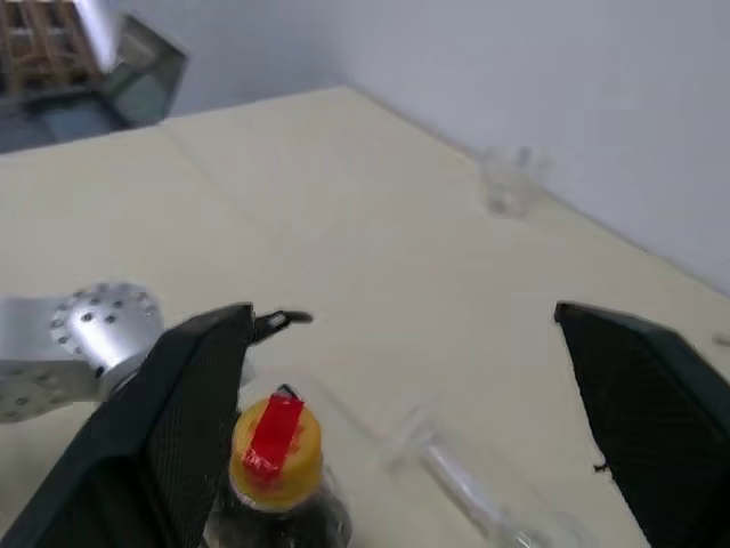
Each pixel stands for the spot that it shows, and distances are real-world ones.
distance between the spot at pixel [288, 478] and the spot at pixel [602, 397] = 11.0 centimetres.
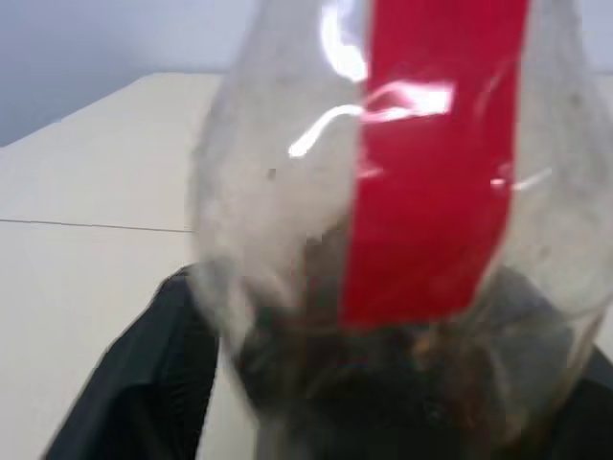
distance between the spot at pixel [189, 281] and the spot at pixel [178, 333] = 1.4 centimetres.
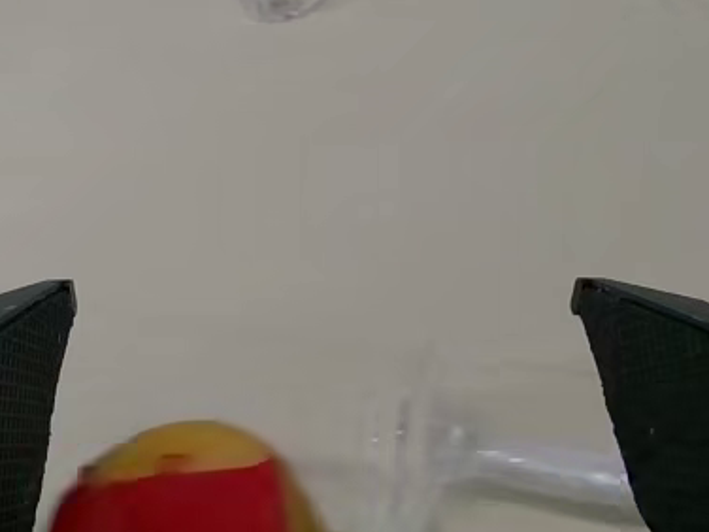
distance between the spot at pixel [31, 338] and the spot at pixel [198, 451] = 2.4 centimetres.
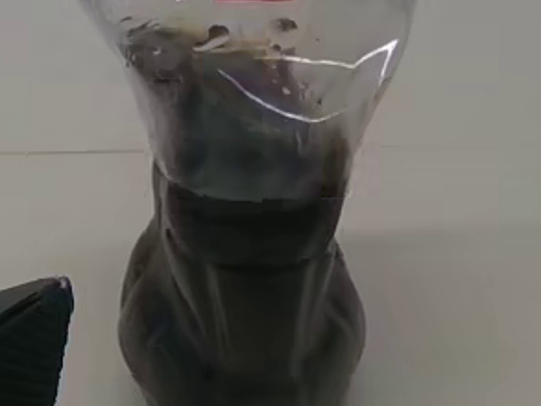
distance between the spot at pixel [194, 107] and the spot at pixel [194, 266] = 3.0 centimetres.
